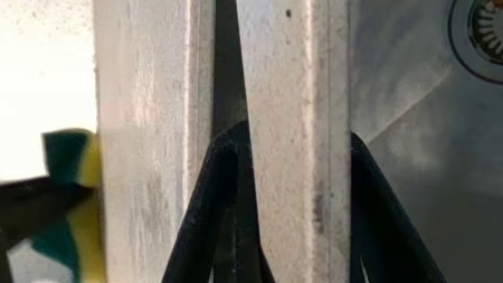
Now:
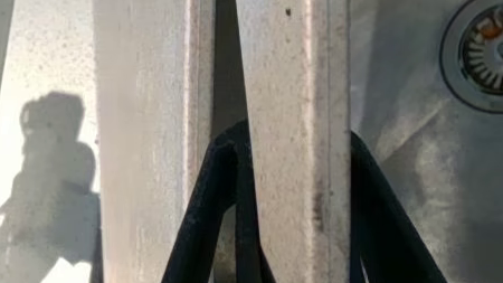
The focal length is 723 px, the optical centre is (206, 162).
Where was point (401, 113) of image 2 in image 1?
[405, 82]
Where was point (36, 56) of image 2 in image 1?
[29, 2]
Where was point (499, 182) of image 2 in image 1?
[502, 156]
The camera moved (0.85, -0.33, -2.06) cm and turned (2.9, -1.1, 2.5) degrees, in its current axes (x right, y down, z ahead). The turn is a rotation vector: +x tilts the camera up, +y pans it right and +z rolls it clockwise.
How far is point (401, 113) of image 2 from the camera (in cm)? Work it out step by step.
Same point in image 1: (405, 82)
Lens distortion: small
Corrected for the turn = (405, 82) rotated by (-2.9, 1.1, -2.5) degrees = (416, 110)
Disparity in x = 416 - 401 = 15 px
Pixels from centre = 416 - 206 = 210 px
Depth = (focal length * move right - pixels from centre * move ahead) / disparity = (723 * 0.85 - 210 * (-2.06)) / 15 = (614.55 - (-432.6)) / 15 = 1047.15 / 15 = 69.8 cm
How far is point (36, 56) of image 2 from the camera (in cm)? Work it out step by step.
Same point in image 1: (29, 2)
Lens distortion: small
Corrected for the turn = (29, 2) rotated by (-2.9, 1.1, -2.5) degrees = (39, 48)
Disparity in y = 48 - 56 = -8 px, too small to triangulate
Depth by eye ~ 68.8 cm
